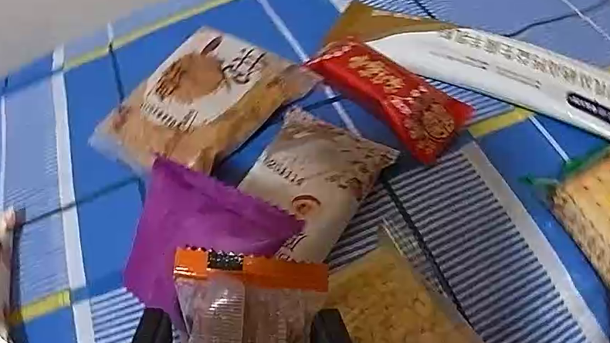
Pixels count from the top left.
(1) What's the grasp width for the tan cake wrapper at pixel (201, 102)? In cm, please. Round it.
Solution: Approx. 8 centimetres.
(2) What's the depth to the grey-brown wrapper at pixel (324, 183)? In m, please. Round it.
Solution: Approx. 0.17 metres.
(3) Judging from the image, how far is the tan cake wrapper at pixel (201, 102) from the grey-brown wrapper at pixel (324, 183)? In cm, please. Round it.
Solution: Approx. 7 centimetres.
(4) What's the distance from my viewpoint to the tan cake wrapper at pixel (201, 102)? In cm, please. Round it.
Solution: Approx. 20 centimetres.
